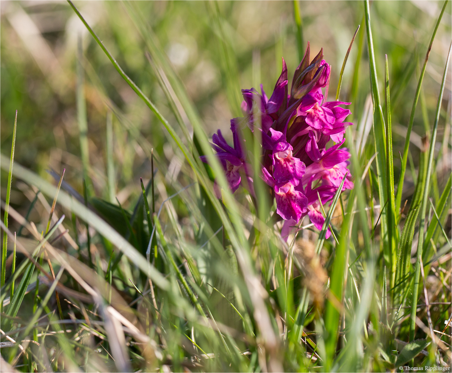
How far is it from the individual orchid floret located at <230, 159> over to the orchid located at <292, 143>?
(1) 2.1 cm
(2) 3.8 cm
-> (1)
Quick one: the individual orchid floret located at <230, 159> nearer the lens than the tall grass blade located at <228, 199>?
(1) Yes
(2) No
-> (2)
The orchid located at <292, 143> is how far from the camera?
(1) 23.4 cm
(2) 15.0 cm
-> (2)
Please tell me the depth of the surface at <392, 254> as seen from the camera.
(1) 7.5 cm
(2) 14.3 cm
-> (2)
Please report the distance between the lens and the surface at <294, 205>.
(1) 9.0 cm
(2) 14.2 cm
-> (2)
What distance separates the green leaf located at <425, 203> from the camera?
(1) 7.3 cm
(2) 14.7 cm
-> (2)
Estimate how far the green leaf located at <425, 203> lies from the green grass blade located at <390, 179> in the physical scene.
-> 2.0 cm
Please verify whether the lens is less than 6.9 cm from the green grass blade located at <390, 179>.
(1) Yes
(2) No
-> (2)
